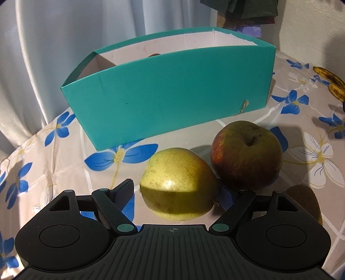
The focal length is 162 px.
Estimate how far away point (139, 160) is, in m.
0.20
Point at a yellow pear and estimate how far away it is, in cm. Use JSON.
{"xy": [179, 183], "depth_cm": 10.4}
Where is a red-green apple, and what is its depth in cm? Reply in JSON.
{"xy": [247, 155], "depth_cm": 11.8}
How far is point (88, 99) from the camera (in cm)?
16.0
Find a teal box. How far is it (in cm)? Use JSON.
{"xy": [168, 97], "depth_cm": 18.3}
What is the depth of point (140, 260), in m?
0.04
